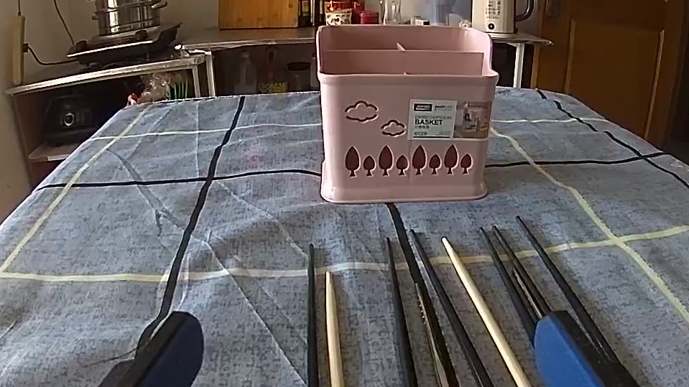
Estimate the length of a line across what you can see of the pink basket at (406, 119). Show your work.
True span ~ 13.9 cm
Opposite edges: (321, 115), (491, 111)
Span in the image = sqrt((491 - 321)**2 + (115 - 111)**2) = 170 px
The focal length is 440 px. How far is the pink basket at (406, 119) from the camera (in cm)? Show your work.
Distance = focal length * true span / span in the image = 440 * 13.9 / 170 = 36.0 cm
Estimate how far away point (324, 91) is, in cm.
34.2
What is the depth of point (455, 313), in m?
0.249
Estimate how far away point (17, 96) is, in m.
1.126
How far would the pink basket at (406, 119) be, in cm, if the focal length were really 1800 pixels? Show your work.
Distance = focal length * true span / span in the image = 1800 * 13.9 / 170 = 147.2 cm
